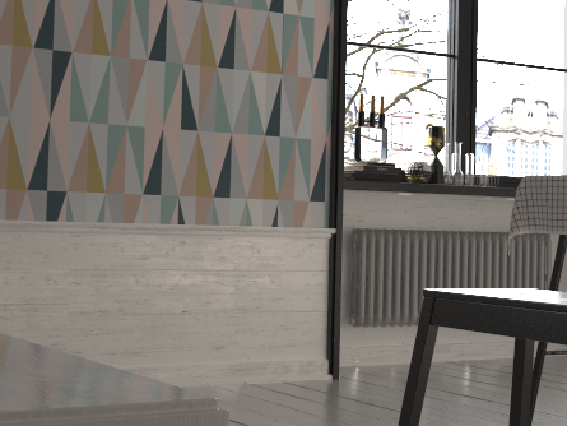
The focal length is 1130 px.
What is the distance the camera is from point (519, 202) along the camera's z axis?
3.53 meters

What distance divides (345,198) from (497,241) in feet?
2.70

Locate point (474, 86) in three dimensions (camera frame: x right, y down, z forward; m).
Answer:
(0.88, -0.59, 5.28)

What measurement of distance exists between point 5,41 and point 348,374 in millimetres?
1979

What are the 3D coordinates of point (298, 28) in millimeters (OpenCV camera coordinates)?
(60, -731, 4467)

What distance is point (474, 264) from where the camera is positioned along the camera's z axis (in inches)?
207

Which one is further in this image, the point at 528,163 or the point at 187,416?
the point at 528,163

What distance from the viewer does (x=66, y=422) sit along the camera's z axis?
0.74 meters

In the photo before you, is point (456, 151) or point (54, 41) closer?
point (54, 41)

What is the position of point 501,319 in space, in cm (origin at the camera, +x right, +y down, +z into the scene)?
(53, 26, 283)

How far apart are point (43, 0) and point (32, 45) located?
0.16m

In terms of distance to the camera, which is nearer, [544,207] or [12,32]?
[544,207]

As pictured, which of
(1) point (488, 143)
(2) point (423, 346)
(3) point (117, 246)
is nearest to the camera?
(2) point (423, 346)

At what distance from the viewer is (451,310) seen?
298cm

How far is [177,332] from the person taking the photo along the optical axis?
13.7ft

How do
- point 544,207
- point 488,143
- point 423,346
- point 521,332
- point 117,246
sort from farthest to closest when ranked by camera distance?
point 488,143 → point 117,246 → point 544,207 → point 423,346 → point 521,332

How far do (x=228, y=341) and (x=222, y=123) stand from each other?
32.5 inches

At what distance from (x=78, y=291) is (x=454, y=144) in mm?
2062

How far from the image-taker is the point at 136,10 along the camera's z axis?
13.3 feet

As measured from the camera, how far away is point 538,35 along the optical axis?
49812 mm

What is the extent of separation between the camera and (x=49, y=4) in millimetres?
3852

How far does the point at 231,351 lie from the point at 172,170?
73 centimetres

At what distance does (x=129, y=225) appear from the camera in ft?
13.2
